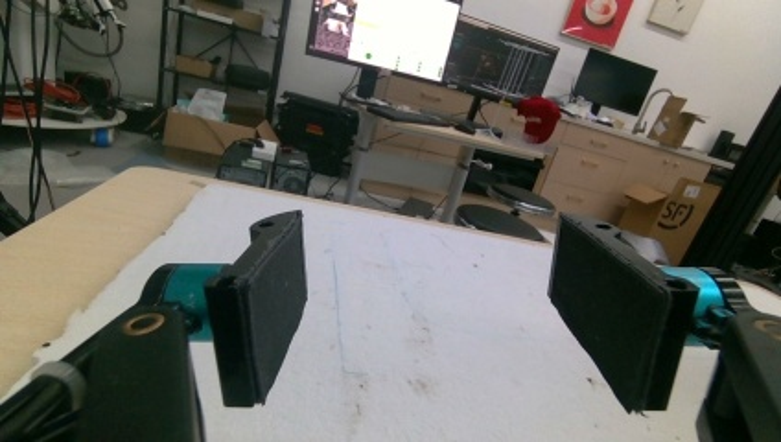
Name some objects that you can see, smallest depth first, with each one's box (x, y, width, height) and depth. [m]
- standing desk: [0, 168, 717, 274], 0.277 m
- black stool: [457, 184, 99, 57], 1.391 m
- black keyboard: [367, 105, 84, 22], 1.535 m
- computer monitor: [306, 0, 154, 98], 1.707 m
- computer monitor: [444, 15, 114, 83], 1.921 m
- standing desk: [344, 105, 201, 118], 2.320 m
- cardboard box: [162, 107, 116, 61], 2.380 m
- cardboard box: [175, 55, 39, 22], 2.757 m
- cardboard box: [619, 179, 101, 86], 2.784 m
- black metal shelf: [157, 0, 134, 120], 2.845 m
- wooden drawer cabinet: [562, 123, 70, 35], 2.988 m
- wooden drawer cabinet: [547, 145, 77, 47], 3.022 m
- cardboard box: [648, 96, 57, 51], 3.074 m
- wooden drawer cabinet: [542, 180, 81, 41], 3.094 m
- computer monitor: [573, 48, 85, 68], 3.207 m

